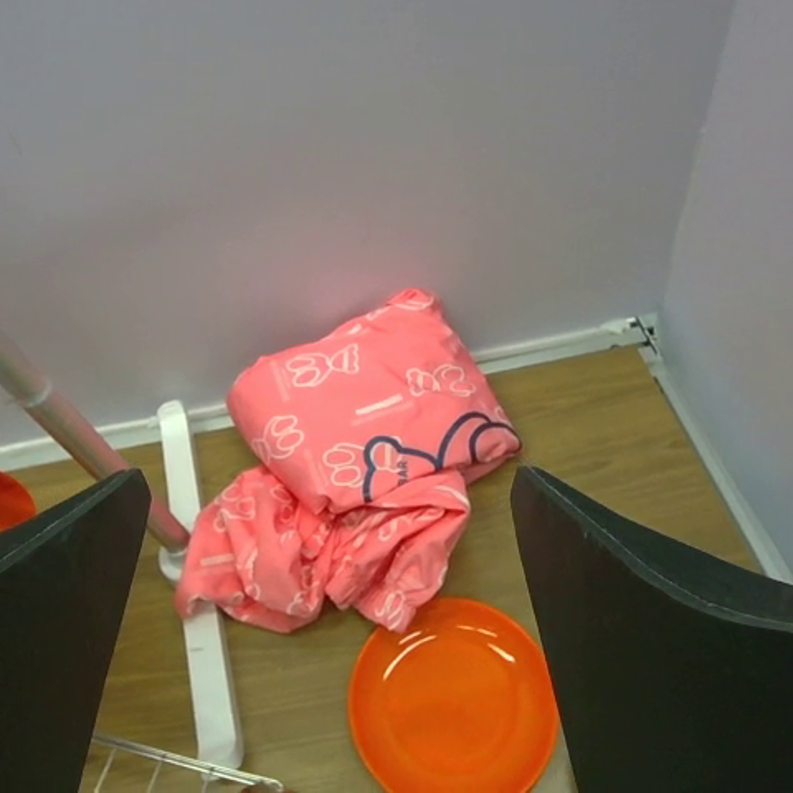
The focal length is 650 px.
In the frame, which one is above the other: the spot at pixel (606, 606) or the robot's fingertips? the robot's fingertips
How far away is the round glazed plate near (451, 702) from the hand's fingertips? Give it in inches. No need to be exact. 16 in
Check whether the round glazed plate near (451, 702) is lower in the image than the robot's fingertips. yes
